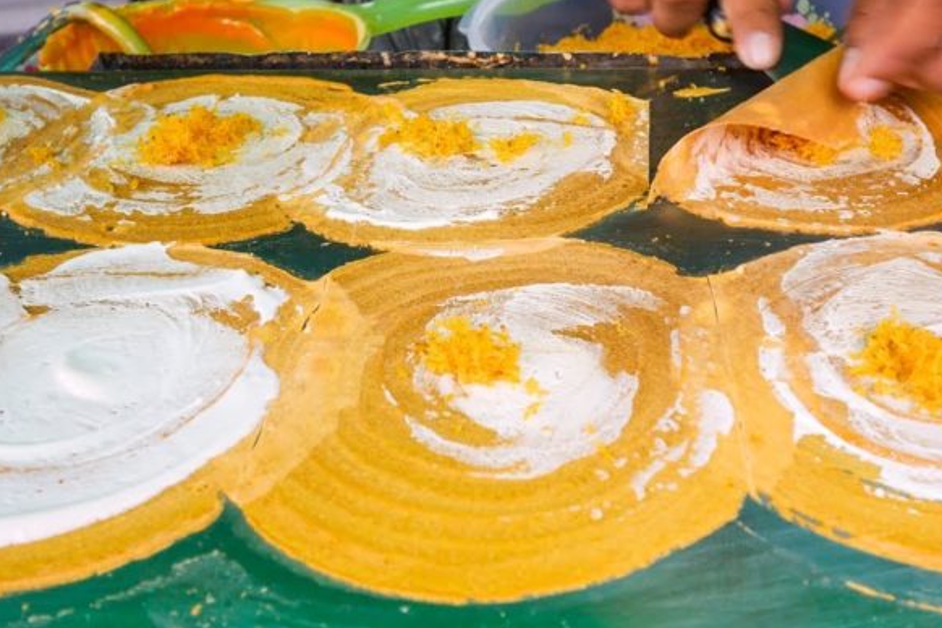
i need the depth for the golden brown pancake @ [500, 426] ~0.361 meters
How far from the camera would you say the green plastic spoon is? ~0.544 meters
Say the depth of the plastic container. ~0.557 meters
